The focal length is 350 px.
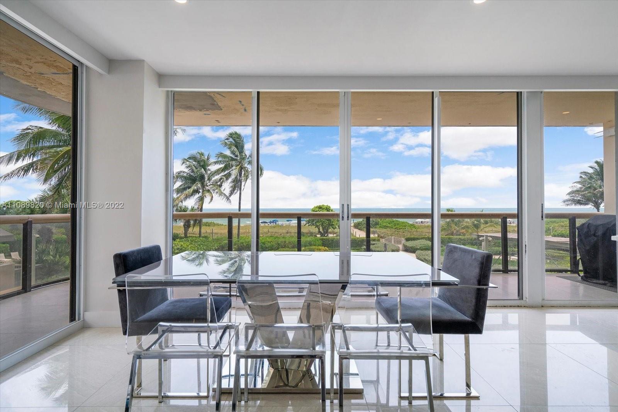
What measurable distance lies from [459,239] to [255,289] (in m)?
3.04

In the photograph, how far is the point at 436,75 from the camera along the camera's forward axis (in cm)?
394

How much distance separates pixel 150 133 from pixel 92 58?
817 mm

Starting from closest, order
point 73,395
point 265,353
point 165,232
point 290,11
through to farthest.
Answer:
1. point 265,353
2. point 73,395
3. point 290,11
4. point 165,232

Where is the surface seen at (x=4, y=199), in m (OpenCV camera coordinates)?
(-2.21, -0.05, 2.56)

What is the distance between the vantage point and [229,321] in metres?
2.44

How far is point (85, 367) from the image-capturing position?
2553 millimetres

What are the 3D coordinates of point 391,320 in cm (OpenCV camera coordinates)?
(50, 69, 214)

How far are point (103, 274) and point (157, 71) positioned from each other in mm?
2201

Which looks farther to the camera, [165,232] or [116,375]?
[165,232]

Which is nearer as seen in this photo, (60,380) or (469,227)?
(60,380)

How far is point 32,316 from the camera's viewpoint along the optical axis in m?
2.81

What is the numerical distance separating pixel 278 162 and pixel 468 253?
2493 millimetres

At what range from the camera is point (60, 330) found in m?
3.09

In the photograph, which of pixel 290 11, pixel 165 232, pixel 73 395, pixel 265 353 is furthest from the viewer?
pixel 165 232

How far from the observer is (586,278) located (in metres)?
4.13

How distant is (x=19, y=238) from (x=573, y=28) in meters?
4.70

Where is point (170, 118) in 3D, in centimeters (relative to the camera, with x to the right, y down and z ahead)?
(-161, -102, 412)

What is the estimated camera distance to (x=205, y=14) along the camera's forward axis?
8.93ft

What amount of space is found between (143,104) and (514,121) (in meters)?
4.16

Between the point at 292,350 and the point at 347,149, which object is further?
the point at 347,149

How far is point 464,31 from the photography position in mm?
2957

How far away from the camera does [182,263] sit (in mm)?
2469
